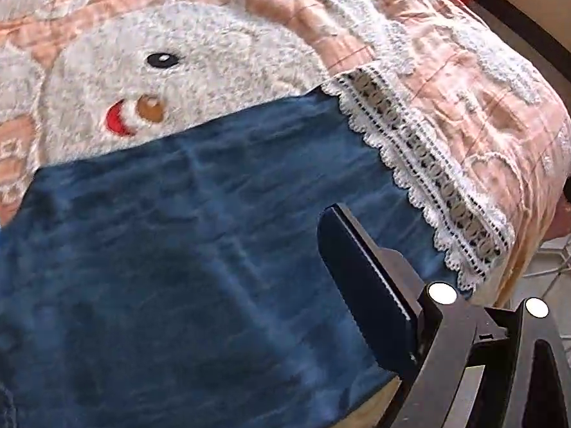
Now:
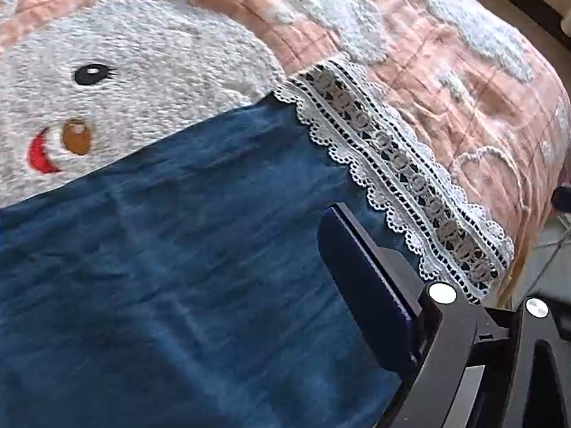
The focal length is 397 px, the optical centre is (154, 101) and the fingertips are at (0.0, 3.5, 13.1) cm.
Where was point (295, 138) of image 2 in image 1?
[337, 124]
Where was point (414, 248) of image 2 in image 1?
[430, 221]
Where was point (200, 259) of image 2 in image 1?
[259, 211]
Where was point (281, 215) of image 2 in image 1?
[324, 183]
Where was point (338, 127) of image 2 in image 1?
[372, 119]
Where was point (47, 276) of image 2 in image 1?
[123, 218]
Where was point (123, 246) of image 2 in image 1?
[194, 195]
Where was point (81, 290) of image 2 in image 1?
[155, 230]
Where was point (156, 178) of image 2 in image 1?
[225, 143]
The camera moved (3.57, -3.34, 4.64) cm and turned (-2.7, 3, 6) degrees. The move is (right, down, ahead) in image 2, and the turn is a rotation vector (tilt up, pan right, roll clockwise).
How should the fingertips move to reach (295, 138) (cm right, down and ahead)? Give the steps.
Match in image 1: (337, 124)
Lens distortion: noticeable, but triangulation still works here
With the camera's turn undone = (337, 124) rotated by (2.7, -3, -6) degrees = (313, 87)
Parallax in y = 87 − 138 = -51 px
Pixels from centre = 87 − 101 = -14 px
Depth = (focal length × move down − pixels from centre × move ahead) / parallax = (397 × (-3.34) − (-14) × 4.64) / (-51) = (-1325.98 − (-64.96)) / (-51) = -1261.02 / (-51) = 24.7 cm
Right of the camera ≈ 9.2 cm
Down from the camera ≈ 2.4 cm
From the fingertips = (right, down, depth) − fingertips = (9.2, 2.4, 24.7) − (0.0, 3.5, 13.1) = (9.2, -1.1, 11.6) cm
Is that point where the fingertips would close? no
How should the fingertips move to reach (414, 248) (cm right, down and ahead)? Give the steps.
Match in image 1: (430, 221)
Lens distortion: too large to triangulate
Depth by eye ≈ 18.4 cm
Right of the camera ≈ 15.2 cm
Down from the camera ≈ 8.6 cm
From the fingertips = (right, down, depth) − fingertips = (15.2, 8.6, 18.4) − (0.0, 3.5, 13.1) = (15.2, 5.1, 5.3) cm
Is that point where the fingertips would close? no
